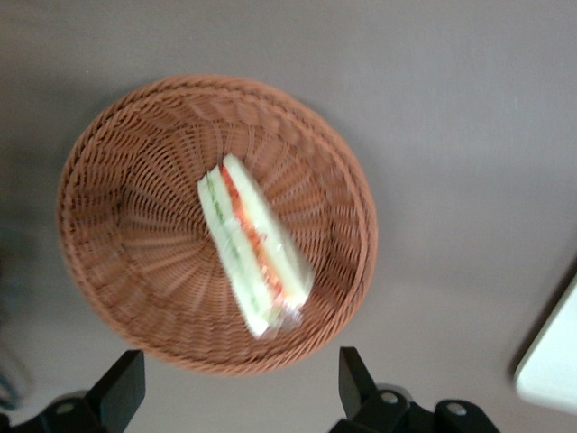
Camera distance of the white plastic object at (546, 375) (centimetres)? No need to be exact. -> 42 centimeters
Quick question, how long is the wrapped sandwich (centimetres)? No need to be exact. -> 15 centimeters
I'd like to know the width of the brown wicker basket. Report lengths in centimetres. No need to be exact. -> 29 centimeters
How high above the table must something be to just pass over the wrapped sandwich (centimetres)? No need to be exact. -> 13 centimeters
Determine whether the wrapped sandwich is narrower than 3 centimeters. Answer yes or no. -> no
